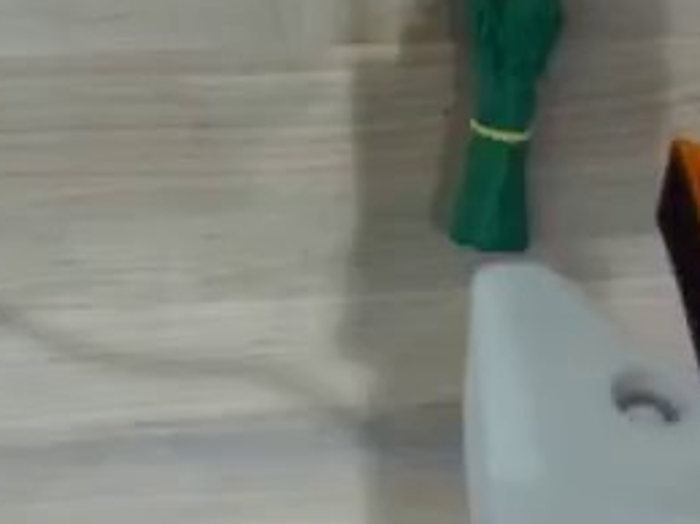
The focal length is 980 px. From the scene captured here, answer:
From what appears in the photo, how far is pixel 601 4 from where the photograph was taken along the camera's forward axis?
0.338 m

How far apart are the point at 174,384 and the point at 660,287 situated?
18.3cm

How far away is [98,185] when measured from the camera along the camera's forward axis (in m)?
0.351

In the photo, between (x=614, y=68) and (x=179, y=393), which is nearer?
(x=614, y=68)

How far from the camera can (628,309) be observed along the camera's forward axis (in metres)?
0.365

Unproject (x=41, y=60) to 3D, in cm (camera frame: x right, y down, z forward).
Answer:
(-10.4, -6.9, 34.1)

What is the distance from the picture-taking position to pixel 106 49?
13.40 inches

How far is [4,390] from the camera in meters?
0.368

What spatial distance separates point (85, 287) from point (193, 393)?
5.4 cm

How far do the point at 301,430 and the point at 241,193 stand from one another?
92 mm

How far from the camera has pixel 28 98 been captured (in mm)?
344

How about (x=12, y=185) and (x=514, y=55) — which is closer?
(x=514, y=55)

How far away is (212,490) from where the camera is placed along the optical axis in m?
0.379

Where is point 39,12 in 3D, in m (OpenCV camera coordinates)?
(-0.105, -0.085, 0.337)

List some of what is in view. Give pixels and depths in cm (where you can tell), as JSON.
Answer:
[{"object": "vegetable", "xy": [506, 106], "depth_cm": 32.5}, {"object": "bare white holder", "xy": [552, 417]}]

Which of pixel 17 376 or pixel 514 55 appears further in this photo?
pixel 17 376

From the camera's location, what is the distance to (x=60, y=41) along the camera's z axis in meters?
0.339

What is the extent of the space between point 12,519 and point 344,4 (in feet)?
0.732
